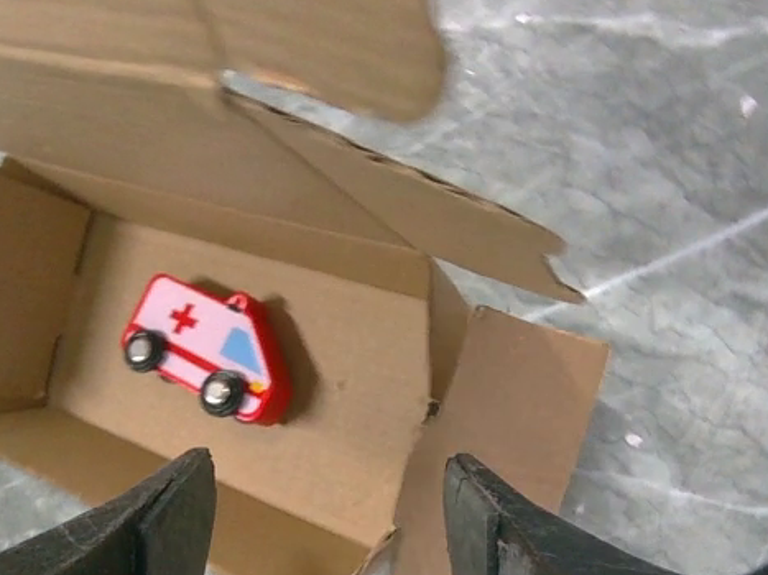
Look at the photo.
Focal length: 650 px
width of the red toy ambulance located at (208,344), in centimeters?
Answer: 4
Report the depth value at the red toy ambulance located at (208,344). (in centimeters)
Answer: 24
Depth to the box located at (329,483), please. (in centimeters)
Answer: 24
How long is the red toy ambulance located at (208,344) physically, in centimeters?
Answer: 7
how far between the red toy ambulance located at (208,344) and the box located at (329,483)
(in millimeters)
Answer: 68
